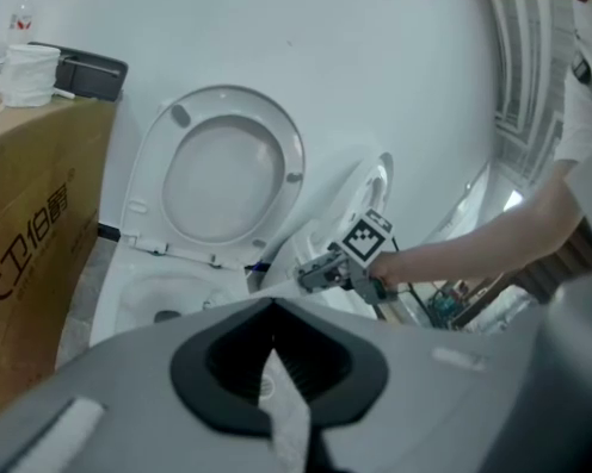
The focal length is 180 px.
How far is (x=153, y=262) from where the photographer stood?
35.7 cm

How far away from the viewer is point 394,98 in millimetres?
697

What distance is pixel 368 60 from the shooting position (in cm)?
52.3

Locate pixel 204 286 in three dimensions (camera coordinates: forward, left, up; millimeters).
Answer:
(471, 257, -151)

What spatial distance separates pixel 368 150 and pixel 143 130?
994mm

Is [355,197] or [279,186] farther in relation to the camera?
[355,197]

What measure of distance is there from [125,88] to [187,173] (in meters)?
0.42

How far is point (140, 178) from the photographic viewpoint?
247 mm

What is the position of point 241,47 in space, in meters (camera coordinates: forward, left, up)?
(0.354, 0.146, 0.578)

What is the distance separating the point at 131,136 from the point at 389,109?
1122mm

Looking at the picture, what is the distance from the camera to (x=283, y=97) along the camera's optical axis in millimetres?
520

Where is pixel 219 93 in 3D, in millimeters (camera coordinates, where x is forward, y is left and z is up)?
(233, 128, 247)

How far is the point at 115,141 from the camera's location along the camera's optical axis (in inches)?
14.35

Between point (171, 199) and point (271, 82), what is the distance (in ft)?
1.66

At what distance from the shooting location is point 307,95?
550 millimetres

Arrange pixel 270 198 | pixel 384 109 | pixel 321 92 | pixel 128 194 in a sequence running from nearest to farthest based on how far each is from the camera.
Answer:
pixel 128 194 → pixel 270 198 → pixel 321 92 → pixel 384 109

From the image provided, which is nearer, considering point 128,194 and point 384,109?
point 128,194

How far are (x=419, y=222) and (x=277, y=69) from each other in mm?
2050

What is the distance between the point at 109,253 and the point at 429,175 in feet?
7.14

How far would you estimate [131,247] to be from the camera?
32.8cm

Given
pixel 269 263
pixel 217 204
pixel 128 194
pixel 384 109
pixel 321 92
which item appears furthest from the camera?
pixel 269 263

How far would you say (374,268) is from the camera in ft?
1.00

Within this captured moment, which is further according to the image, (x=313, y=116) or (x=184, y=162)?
(x=313, y=116)
